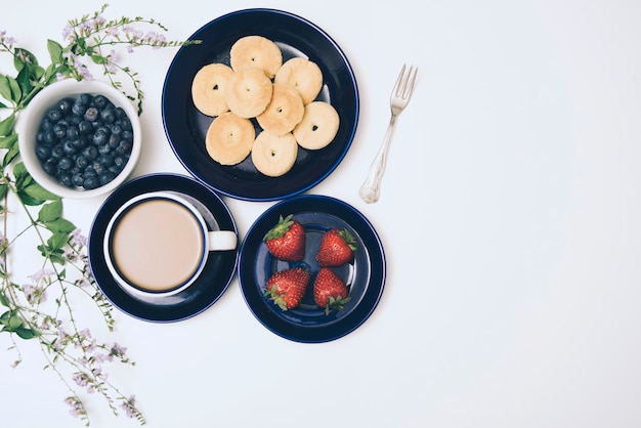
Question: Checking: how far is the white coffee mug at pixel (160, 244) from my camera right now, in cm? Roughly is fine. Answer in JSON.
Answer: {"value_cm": 65}

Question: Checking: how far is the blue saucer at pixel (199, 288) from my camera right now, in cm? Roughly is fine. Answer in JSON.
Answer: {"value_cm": 67}

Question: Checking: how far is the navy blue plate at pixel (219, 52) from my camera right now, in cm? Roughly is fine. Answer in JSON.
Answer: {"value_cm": 68}

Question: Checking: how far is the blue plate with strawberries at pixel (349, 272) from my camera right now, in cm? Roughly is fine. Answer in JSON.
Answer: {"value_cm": 69}

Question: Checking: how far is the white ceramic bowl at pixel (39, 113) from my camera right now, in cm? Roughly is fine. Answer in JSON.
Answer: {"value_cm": 64}

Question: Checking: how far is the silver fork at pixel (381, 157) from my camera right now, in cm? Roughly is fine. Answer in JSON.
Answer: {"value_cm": 68}

